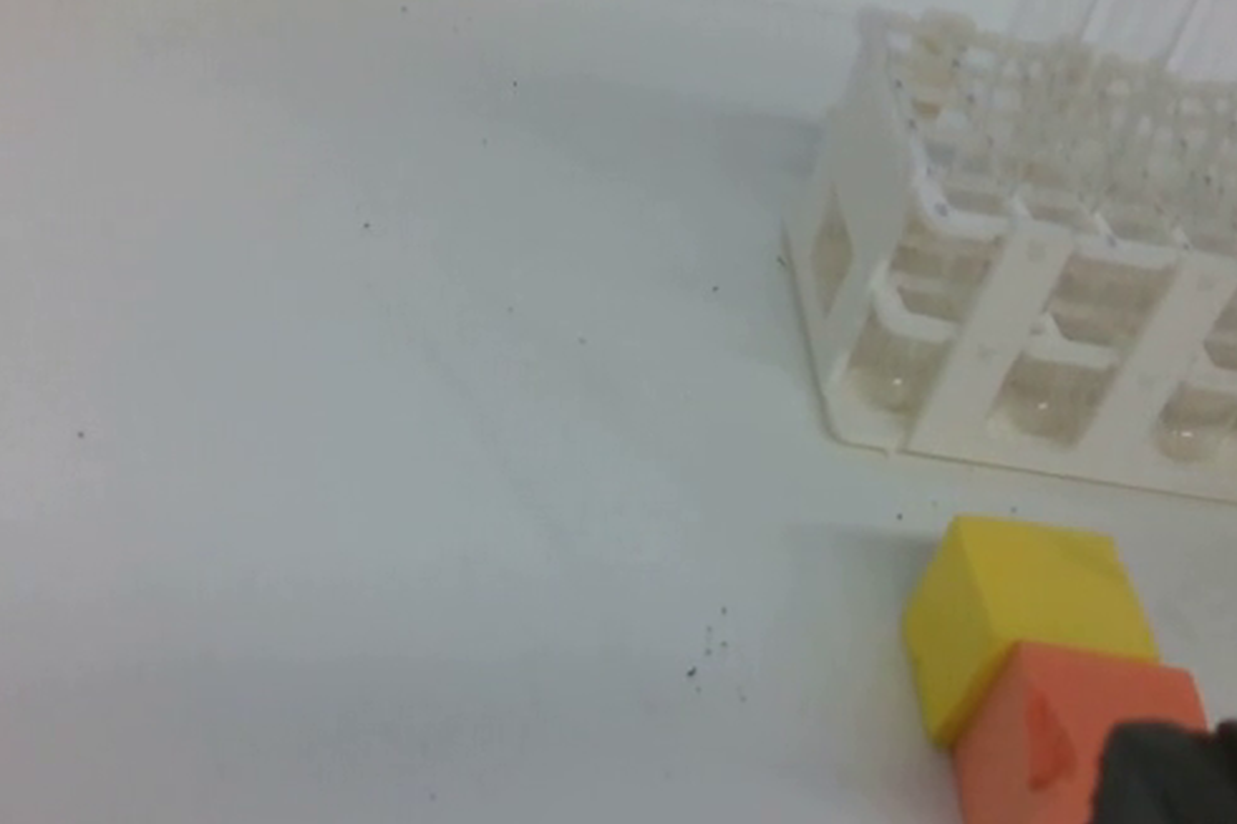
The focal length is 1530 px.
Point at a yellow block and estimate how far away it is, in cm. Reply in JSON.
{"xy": [1006, 580], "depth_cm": 32.0}
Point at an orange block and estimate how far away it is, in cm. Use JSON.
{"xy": [1029, 749], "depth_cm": 29.2}
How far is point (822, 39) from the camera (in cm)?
62.0
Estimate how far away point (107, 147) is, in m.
0.445
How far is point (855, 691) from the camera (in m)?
0.339
